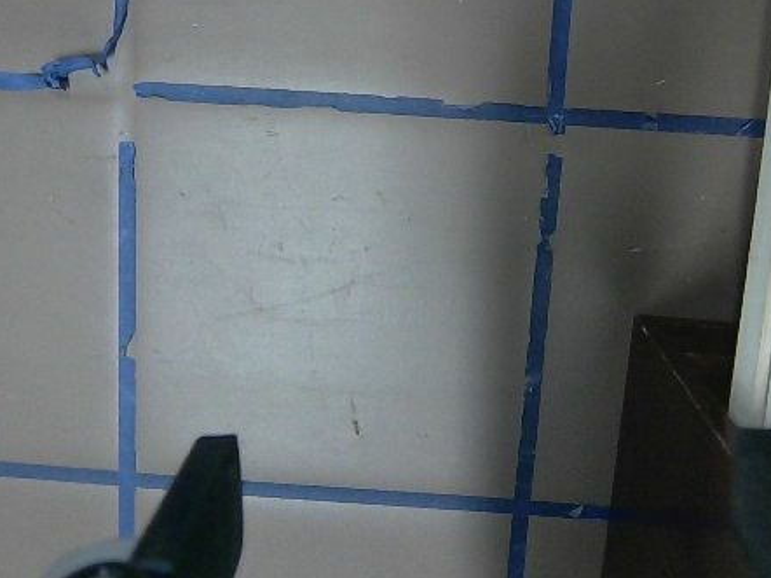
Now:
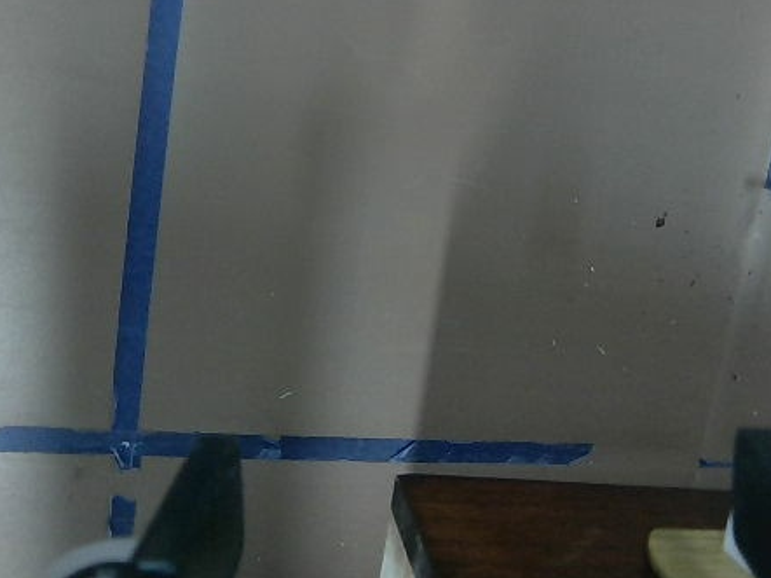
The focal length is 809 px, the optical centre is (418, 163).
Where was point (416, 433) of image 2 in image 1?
[753, 114]
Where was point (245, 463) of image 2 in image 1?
[633, 133]
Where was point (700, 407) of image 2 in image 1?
out of view
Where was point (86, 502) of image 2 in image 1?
[530, 157]
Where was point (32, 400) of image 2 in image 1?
[498, 85]
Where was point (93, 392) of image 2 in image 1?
[535, 79]
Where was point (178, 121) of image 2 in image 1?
out of view
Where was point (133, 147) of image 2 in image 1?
out of view
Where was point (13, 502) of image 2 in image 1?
[486, 155]
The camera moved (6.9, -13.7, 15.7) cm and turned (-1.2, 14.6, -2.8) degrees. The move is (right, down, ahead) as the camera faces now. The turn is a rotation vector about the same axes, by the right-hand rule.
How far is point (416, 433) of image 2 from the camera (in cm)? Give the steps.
In image 1: (753, 114)
Lens distortion: small
With the camera's turn undone = (753, 114) rotated by (1.2, -14.6, 2.8) degrees = (533, 111)
Parallax in y = 111 - 433 = -322 px
Pixels from centre = 111 - 163 = -52 px
Depth = (focal length * move down - pixels from centre * move ahead) / parallax = (809 * (-13.7) - (-52) * 15.7) / (-322) = (-11083.3 - (-816.4)) / (-322) = -10266.9 / (-322) = 31.9 cm
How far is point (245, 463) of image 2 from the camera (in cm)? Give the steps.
In image 1: (633, 133)
Lens distortion: small
With the camera's turn undone = (633, 133) rotated by (1.2, -14.6, 2.8) degrees = (424, 122)
Parallax in y = 122 - 463 = -341 px
Pixels from centre = 122 - 163 = -41 px
Depth = (focal length * move down - pixels from centre * move ahead) / parallax = (809 * (-13.7) - (-41) * 15.7) / (-341) = (-11083.3 - (-643.7)) / (-341) = -10439.6 / (-341) = 30.6 cm
